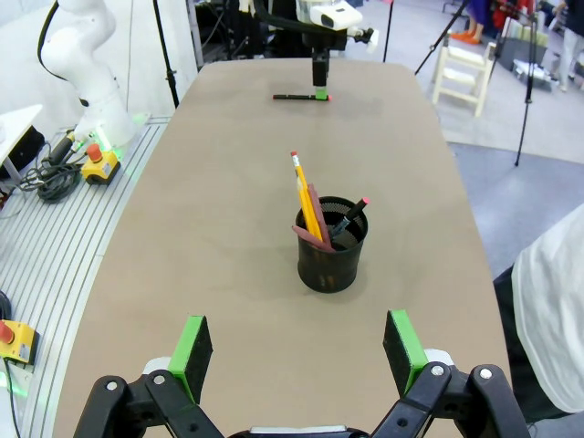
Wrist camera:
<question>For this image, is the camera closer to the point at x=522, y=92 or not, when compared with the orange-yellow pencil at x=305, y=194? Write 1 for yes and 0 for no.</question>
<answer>0</answer>
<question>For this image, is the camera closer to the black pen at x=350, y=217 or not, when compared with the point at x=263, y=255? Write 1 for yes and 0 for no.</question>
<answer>1</answer>
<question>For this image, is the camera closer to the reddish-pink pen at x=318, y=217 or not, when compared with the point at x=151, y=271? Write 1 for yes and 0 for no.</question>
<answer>1</answer>
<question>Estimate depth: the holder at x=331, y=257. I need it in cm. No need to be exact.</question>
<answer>around 36 centimeters</answer>
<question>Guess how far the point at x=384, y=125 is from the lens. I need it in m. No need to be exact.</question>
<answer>around 0.66 meters</answer>
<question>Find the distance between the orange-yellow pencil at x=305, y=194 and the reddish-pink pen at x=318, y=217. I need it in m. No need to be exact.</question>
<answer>around 0.03 meters</answer>
